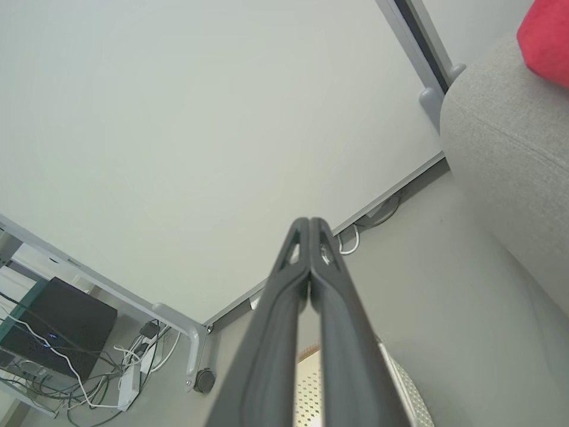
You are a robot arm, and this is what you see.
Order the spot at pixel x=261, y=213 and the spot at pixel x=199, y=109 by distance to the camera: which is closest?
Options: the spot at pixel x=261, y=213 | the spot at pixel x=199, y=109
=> the spot at pixel x=199, y=109
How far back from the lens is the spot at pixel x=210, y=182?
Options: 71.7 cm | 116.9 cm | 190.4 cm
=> 71.7 cm
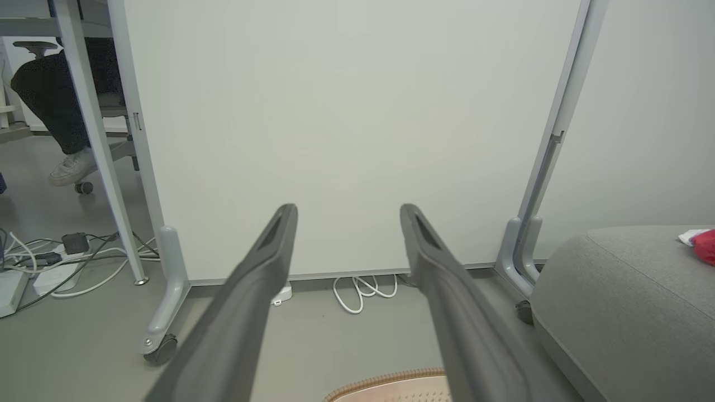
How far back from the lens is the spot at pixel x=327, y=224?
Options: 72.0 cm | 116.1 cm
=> 72.0 cm
